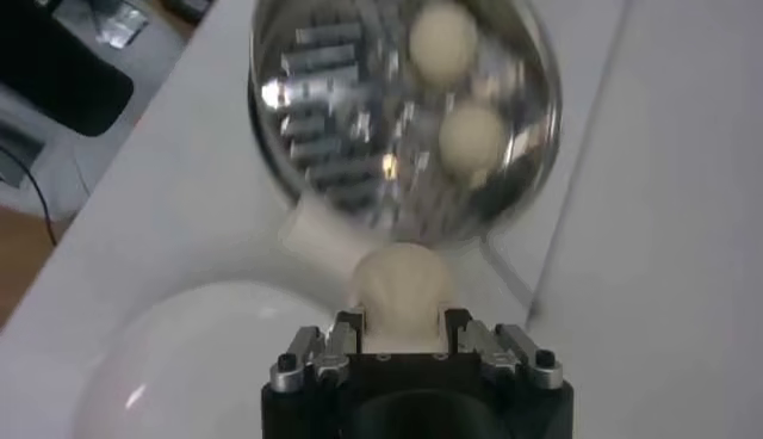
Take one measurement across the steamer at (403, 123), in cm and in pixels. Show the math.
Physical size ≈ 29.5 cm
Edges: (254, 123), (559, 123)
Apparent size = 559 − 254 = 305 px
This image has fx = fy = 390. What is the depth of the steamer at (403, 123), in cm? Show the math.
Depth = focal length × physical size ÷ apparent size = 390 × 29.5 ÷ 305 = 37.7 cm
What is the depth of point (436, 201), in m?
0.410
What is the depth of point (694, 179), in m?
0.701
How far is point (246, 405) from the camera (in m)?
0.458
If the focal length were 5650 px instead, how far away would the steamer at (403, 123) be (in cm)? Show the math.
Depth = focal length × physical size ÷ apparent size = 5650 × 29.5 ÷ 305 = 546.5 cm
